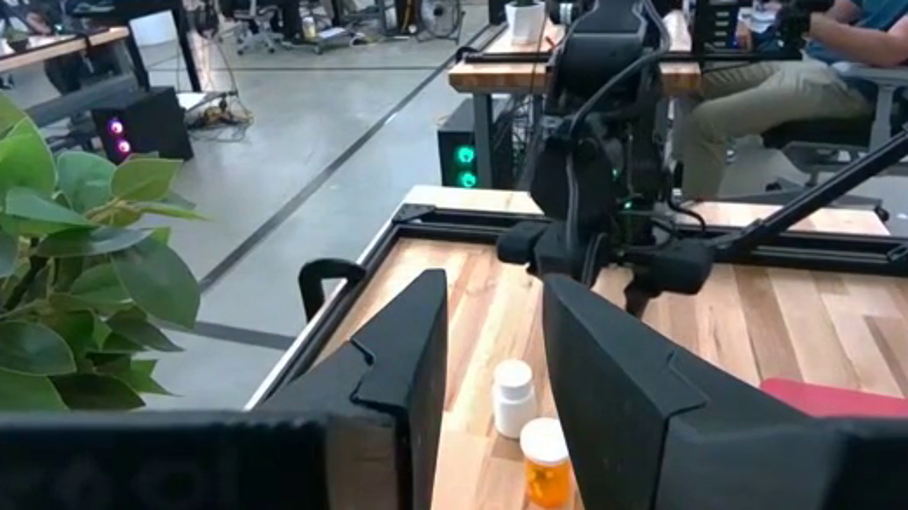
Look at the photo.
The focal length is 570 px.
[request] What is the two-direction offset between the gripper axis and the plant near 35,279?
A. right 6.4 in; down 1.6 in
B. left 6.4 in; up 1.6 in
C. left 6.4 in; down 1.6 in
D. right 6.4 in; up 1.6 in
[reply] C. left 6.4 in; down 1.6 in
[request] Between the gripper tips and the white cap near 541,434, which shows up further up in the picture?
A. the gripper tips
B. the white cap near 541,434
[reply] A. the gripper tips
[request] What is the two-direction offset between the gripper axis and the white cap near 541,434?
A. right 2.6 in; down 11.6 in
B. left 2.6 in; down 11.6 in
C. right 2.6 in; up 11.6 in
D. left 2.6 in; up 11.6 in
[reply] A. right 2.6 in; down 11.6 in
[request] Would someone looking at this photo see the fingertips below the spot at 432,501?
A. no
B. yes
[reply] A. no
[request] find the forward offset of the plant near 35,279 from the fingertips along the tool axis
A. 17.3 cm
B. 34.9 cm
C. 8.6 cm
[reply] C. 8.6 cm
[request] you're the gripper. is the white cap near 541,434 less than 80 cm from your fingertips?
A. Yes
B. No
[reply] A. Yes
